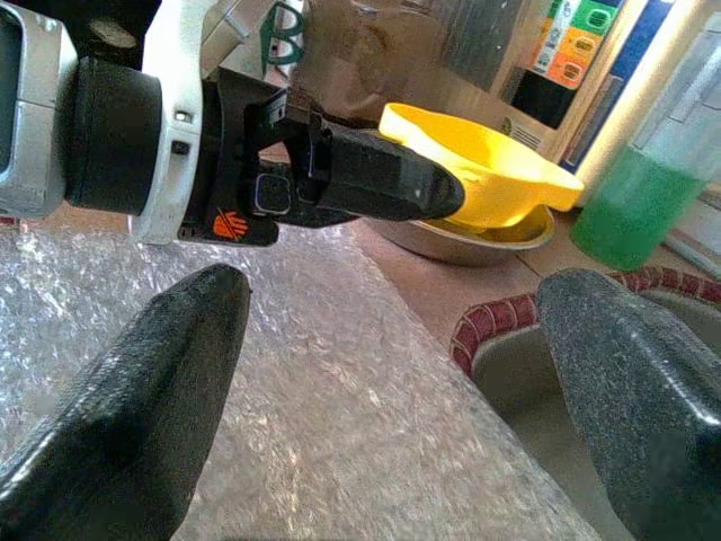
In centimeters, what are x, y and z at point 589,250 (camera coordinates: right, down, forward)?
(18.3, -1.1, 35.7)

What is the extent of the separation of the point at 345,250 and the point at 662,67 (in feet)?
0.86

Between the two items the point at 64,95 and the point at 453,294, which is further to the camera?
the point at 453,294

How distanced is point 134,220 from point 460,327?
16.2cm

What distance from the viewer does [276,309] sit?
0.610 feet

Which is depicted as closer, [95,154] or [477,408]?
[95,154]

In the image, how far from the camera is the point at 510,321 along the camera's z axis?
0.27 meters

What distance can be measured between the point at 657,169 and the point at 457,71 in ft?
0.62

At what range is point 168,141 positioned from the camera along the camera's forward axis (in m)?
0.13

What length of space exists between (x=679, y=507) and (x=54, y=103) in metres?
0.16

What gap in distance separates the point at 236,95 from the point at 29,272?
0.10 m

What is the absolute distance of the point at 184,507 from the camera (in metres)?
0.07

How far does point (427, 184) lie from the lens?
18.8 centimetres

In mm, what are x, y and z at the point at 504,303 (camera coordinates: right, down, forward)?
(86, 23, 268)

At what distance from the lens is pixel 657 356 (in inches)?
2.55

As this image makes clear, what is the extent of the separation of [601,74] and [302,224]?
288mm

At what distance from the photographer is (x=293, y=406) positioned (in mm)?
149

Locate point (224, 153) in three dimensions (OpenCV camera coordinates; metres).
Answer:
(-0.044, -0.036, 0.149)

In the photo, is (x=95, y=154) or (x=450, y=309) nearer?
(x=95, y=154)

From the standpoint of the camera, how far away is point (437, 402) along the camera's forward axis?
16.6 cm

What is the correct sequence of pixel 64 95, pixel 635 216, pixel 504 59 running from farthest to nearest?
pixel 504 59 → pixel 635 216 → pixel 64 95

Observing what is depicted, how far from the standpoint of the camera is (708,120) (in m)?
0.29

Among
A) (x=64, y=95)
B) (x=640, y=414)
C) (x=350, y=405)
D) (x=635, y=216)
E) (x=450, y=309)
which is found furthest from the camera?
(x=635, y=216)
